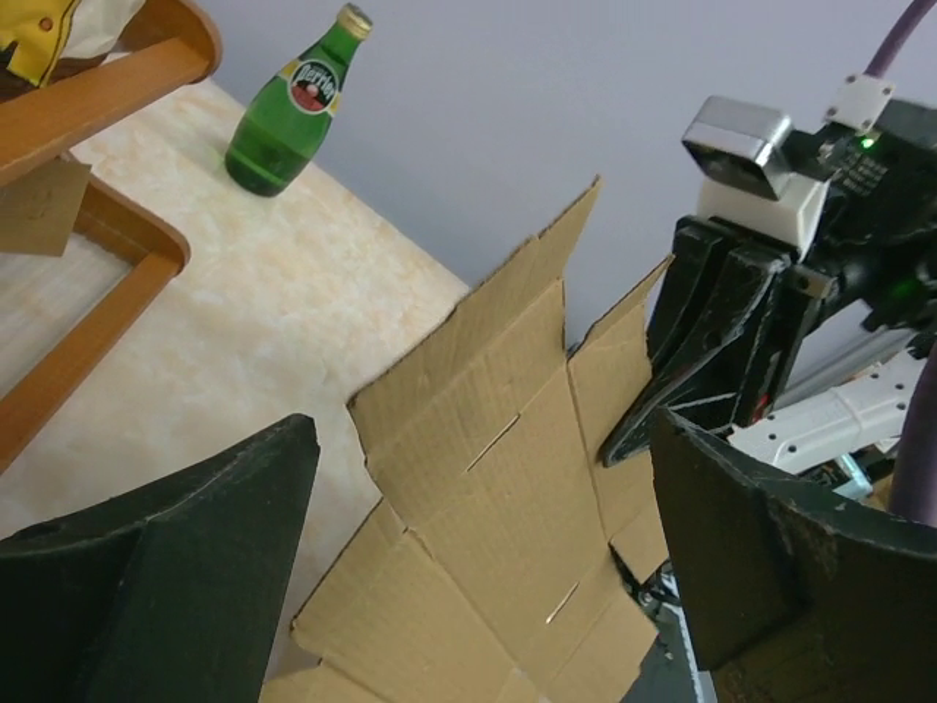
As the image shows it, is the cardboard located at (40, 204) left or right of the paper box located at (434, 571)?
left
To land on the cardboard located at (40, 204), should the paper box located at (434, 571) move up or down on screen?
up
Picture the gripper moving 10 cm forward the way it points: would its fingertips end up past the cardboard located at (40, 204)?
no
